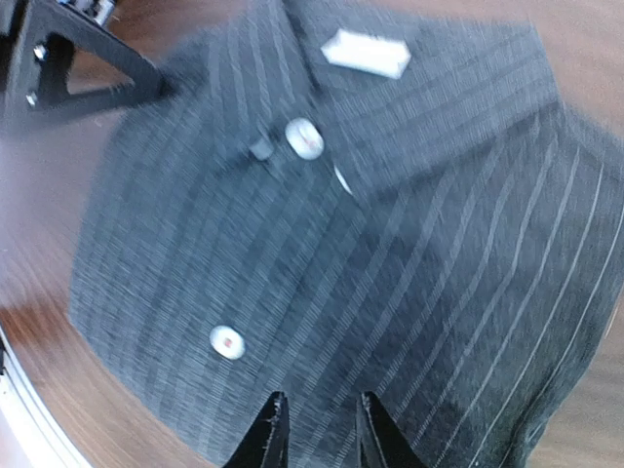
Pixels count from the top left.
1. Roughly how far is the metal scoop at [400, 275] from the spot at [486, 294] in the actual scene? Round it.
The camera can't see the metal scoop from here.
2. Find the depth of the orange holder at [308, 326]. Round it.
No orange holder in view, so I can't say.
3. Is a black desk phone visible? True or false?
false
4. Which one is more distant from the lens: the spot at [511, 183] or the spot at [173, 30]?
the spot at [173, 30]
5. What's the distance to the cloth at [390, 244] from the camera position? Round it.
roughly 0.12 metres
6. How far away from the viewer does the spot at [469, 182] sit? Round it.
roughly 0.11 metres
